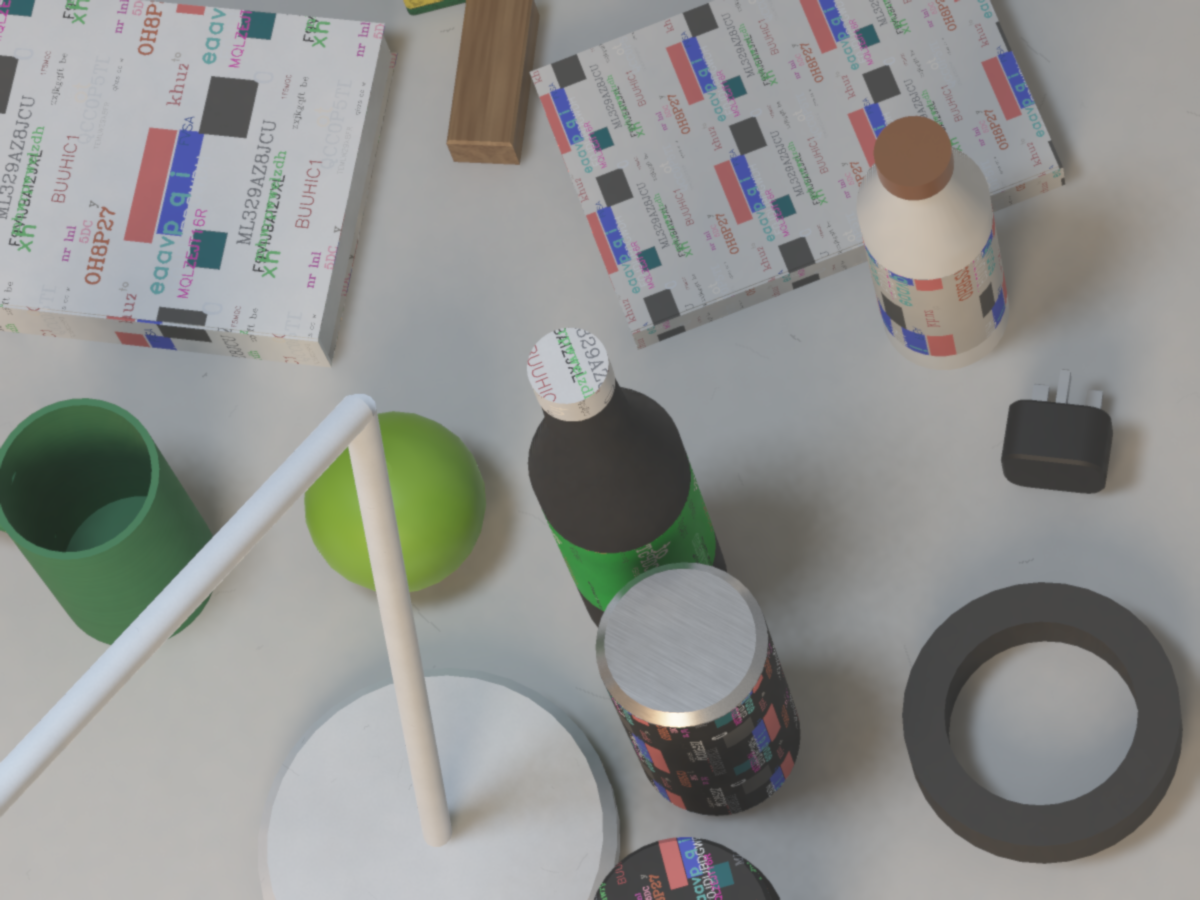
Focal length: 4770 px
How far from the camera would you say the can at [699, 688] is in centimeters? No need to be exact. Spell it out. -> one hundred eighty centimetres
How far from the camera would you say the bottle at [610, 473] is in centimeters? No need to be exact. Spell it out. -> one hundred seventy-eight centimetres
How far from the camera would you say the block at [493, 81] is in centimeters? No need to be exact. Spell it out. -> two hundred two centimetres
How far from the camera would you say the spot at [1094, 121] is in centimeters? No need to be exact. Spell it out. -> one hundred ninety-nine centimetres
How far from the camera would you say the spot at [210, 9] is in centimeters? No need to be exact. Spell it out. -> two hundred four centimetres
